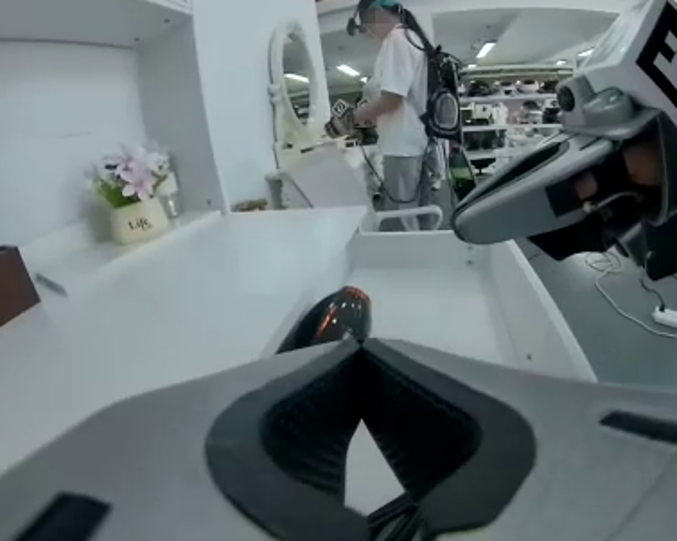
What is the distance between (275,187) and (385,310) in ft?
3.316

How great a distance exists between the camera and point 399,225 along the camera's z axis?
120.9 centimetres

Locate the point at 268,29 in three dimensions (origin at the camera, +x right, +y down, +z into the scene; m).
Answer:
(-0.400, -1.248, 1.060)

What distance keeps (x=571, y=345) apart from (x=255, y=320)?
0.926ft

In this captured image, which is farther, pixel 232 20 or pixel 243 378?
pixel 232 20

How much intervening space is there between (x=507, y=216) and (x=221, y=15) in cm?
131.7

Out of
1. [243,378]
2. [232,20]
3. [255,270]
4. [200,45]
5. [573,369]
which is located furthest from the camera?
[232,20]

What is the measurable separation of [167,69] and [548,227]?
2.716 feet

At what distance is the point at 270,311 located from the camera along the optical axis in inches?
10.80

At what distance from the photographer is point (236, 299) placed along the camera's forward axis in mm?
303

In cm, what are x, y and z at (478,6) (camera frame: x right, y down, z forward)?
(174.7, -318.2, 208.7)

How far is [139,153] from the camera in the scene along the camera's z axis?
44.5 centimetres

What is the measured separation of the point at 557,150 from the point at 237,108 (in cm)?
118.2

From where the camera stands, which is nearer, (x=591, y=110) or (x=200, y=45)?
(x=591, y=110)

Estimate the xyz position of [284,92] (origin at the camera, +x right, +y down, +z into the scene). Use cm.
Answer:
(-29.7, -91.5, 120.4)

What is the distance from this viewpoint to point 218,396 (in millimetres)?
74

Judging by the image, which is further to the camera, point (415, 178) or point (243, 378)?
point (415, 178)

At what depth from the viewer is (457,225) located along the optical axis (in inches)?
5.75

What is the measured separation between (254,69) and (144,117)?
2.288ft

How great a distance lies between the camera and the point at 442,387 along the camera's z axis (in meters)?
0.079

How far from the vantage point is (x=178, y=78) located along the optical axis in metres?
0.513

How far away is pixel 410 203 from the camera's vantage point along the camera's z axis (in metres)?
1.231

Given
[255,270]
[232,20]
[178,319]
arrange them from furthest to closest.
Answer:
[232,20]
[255,270]
[178,319]
